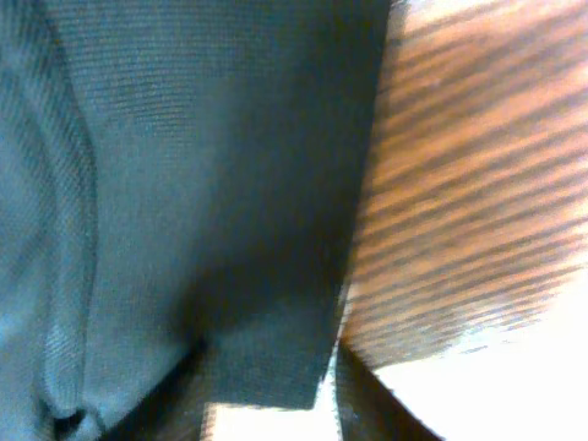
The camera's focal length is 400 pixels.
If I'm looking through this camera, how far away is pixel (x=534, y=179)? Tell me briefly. Somewhere near 74mm.
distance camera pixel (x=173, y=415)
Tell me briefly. Depth: 67mm.
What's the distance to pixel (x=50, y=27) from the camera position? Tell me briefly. Its depth is about 64mm.
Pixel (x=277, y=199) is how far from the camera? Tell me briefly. About 78mm.
